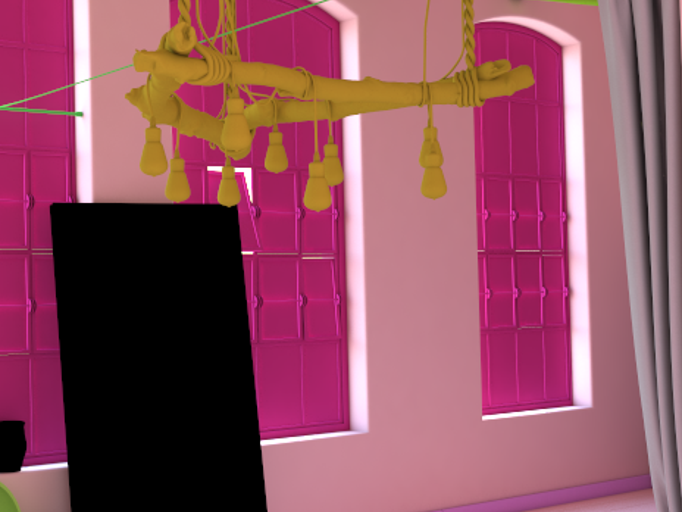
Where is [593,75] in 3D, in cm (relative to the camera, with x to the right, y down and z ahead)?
(201, -144, 1042)

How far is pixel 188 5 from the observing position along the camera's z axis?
433 centimetres

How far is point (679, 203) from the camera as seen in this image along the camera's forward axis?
3726mm

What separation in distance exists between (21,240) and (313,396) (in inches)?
92.4

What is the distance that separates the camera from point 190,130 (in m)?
5.37

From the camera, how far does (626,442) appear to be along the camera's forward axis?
10.5 m

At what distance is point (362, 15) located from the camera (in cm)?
889

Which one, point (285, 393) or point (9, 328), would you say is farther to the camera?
point (285, 393)

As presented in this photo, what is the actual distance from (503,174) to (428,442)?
87.4 inches

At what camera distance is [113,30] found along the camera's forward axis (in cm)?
765

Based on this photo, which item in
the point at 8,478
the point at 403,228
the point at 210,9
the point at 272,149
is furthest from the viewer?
the point at 403,228

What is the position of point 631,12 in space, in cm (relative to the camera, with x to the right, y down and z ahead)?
(87, -73, 393)

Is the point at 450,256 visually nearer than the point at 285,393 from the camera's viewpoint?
No

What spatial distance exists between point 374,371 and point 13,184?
2.78 meters

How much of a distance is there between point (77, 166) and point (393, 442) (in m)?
2.90

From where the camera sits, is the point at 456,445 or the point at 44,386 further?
the point at 456,445

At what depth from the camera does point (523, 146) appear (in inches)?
401

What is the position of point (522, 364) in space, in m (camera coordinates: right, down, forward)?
(1.40, 0.83, 10.08)

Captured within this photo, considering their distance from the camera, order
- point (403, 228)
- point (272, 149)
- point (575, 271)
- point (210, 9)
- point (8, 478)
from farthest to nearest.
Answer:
1. point (575, 271)
2. point (403, 228)
3. point (210, 9)
4. point (8, 478)
5. point (272, 149)

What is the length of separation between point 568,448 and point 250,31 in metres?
4.05

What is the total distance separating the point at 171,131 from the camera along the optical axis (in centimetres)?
787

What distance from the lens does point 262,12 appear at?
28.3 ft

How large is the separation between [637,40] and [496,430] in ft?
19.7
